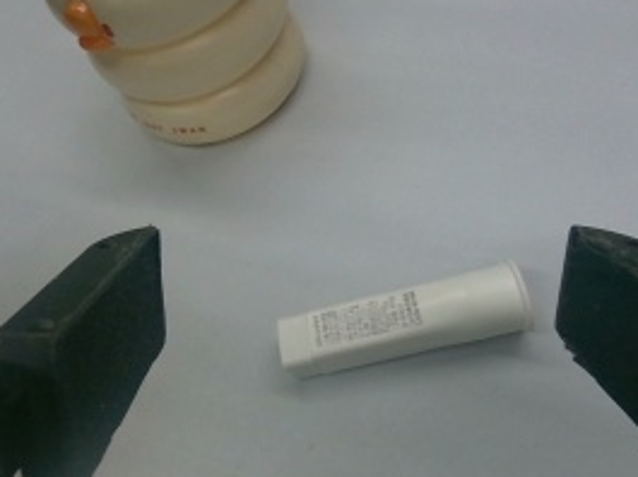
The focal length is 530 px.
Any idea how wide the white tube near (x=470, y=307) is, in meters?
0.022 m, roughly.
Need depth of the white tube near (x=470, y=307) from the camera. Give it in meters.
Close to 0.177 m.
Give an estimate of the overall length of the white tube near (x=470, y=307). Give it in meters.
Around 0.086 m, longest side.
